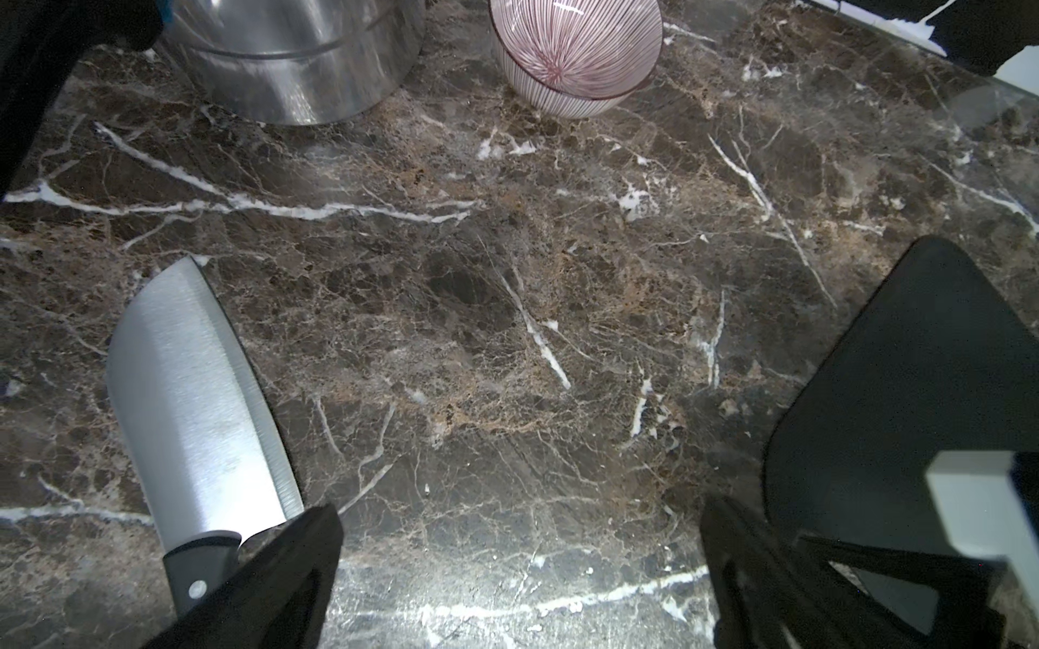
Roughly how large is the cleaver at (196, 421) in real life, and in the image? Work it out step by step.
Real size ≈ 15.4 cm
Edge pixels: (152, 279), (237, 551)
Size in pixels = √((237 − 152)² + (551 − 279)²) = 285 px
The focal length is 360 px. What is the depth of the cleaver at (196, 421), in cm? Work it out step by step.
Depth = focal length × real size / size in pixels = 360 × 15.4 / 285 = 19.5 cm
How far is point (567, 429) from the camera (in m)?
0.24
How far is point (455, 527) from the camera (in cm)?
22.3
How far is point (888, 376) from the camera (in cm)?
30.1
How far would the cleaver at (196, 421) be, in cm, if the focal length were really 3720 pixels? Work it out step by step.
Depth = focal length × real size / size in pixels = 3720 × 15.4 / 285 = 201.0 cm
